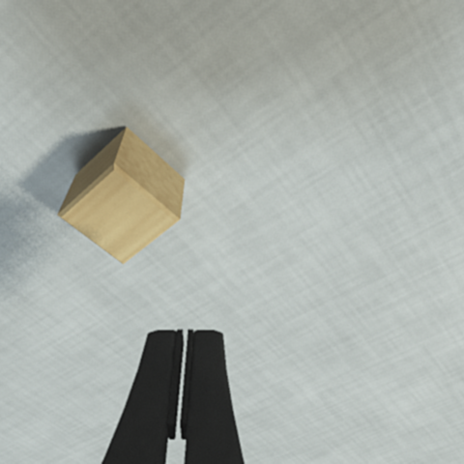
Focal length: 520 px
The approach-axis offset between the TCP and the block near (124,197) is five centimetres.
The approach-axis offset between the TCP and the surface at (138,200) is five centimetres.
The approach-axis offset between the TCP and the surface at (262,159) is eight centimetres.
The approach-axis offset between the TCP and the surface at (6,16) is eight centimetres.
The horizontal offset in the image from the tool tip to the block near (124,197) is two centimetres to the left.
